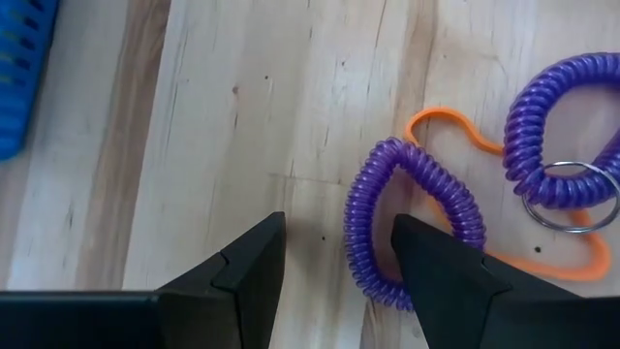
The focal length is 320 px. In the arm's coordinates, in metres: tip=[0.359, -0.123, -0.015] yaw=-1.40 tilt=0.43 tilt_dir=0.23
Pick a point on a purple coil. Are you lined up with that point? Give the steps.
Purple coil: at (392, 153)
Where the gripper would land: (341, 231)
Offset right in the image ≈ 0.015 m
Offset up in the image ≈ 0.025 m
Image right, in the arm's axes = (cos(yaw), sin(yaw)) = (cos(-1.40), sin(-1.40)) = (0.170, -0.985)
Image up, in the arm's axes = (-sin(yaw), cos(yaw)) = (0.985, 0.170)
Move = offset right · image right + offset up · image up = 0.015 · (0.170, -0.985) + 0.025 · (0.985, 0.170) = (0.027, -0.011) m
Target = tip + move = (0.359, -0.123) + (0.027, -0.011) = (0.386, -0.134) m
Distance to move = √(0.027² + (-0.011)²) = 0.029 m
Lined up (within 0.02 m)? 0.029 ≥ 0.02, so no
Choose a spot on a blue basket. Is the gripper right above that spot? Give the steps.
Blue basket: at (26, 15)
Where the gripper would land: (341, 231)
Offset right in the image ≈ -0.112 m
Offset up in the image ≈ 0.077 m
Image right, in the arm's axes = (cos(yaw), sin(yaw)) = (cos(-1.40), sin(-1.40)) = (0.170, -0.985)
Image up, in the arm's axes = (-sin(yaw), cos(yaw)) = (0.985, 0.170)
Move = offset right · image right + offset up · image up = -0.112 · (0.170, -0.985) + 0.077 · (0.985, 0.170) = (0.057, 0.123) m
Target = tip + move = (0.359, -0.123) + (0.057, 0.123) = (0.416, 0.000) m
Distance to move = √(0.057² + 0.123²) = 0.136 m
Lined up (within 0.02 m)? 0.136 ≥ 0.02, so no
